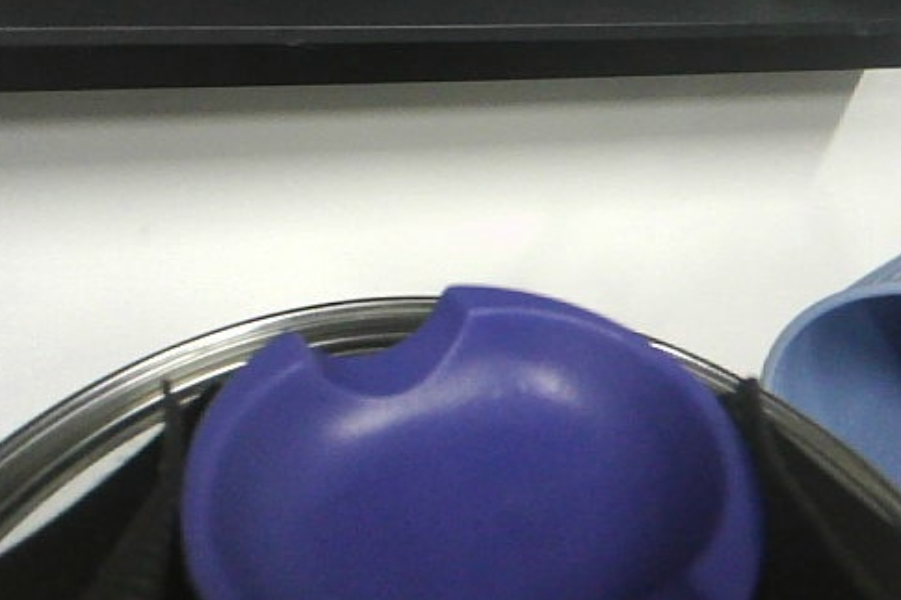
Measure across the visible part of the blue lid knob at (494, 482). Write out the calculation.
Real size ~ 5.6 cm
Endpoints: (186, 482), (755, 482)
Size in pixels = 755 - 186 = 569 px
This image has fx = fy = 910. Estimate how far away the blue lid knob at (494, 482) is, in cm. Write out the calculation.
Distance from the camera = focal length * real size / size in pixels = 910 * 5.6 / 569 = 9.0 cm
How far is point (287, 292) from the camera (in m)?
0.43
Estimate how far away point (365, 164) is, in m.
0.42
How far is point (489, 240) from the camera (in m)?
0.45
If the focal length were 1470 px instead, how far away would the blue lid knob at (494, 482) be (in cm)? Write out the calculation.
Distance from the camera = focal length * real size / size in pixels = 1470 * 5.6 / 569 = 14.5 cm
